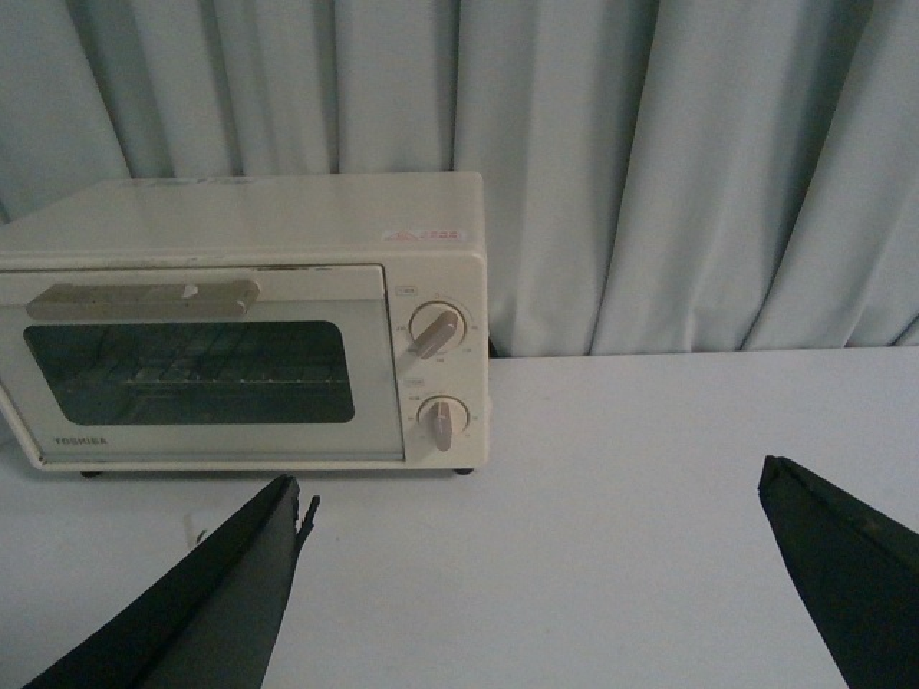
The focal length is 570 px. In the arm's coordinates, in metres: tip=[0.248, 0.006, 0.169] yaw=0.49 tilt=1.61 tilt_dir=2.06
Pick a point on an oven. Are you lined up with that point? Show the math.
Oven: pixel (244, 322)
Spot straight below the gripper: below the image
Error right in the image ≈ -0.153 m
Error up in the image ≈ 0.265 m
Image right, in the arm's axes = (cos(yaw), sin(yaw)) = (cos(0.49), sin(0.49)) = (0.882, 0.471)
Image up, in the arm's axes = (-sin(yaw), cos(yaw)) = (-0.471, 0.882)
Move = error right × image right + error up × image up = -0.153 × (0.882, 0.471) + 0.265 × (-0.471, 0.882) = (-0.260, 0.162) m
Goal = tip + move = (0.248, 0.006) + (-0.260, 0.162) = (-0.012, 0.168) m
Length of the move = √((-0.260)² + 0.162²) = 0.306 m
Lined up (within 0.02 m)? 0.306 ≥ 0.02, so no
